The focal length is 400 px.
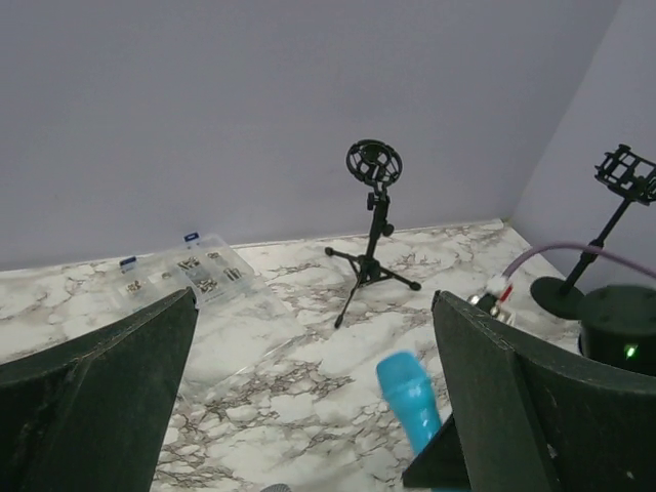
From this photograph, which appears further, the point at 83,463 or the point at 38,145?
the point at 38,145

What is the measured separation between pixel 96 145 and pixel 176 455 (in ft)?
1.471

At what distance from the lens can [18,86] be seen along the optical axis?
1.687 ft

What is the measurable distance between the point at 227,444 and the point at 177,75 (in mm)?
504

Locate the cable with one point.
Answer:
(574,246)

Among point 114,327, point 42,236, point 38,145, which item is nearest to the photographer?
point 114,327

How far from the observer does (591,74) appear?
31.94 inches

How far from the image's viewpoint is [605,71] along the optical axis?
0.787 metres

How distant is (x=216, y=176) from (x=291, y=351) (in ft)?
1.049

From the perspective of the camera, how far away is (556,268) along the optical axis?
92.6cm

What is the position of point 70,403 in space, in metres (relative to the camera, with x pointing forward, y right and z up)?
(0.079, -0.052, -0.030)

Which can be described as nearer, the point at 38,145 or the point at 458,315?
the point at 458,315

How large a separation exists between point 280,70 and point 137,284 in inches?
16.23

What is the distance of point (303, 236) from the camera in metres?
0.837

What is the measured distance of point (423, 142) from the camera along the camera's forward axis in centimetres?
79.5

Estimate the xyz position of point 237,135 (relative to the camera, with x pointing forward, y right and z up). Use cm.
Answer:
(65.6, -15.3, 18.8)

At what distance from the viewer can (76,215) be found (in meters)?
0.645

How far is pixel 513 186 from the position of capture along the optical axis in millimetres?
968
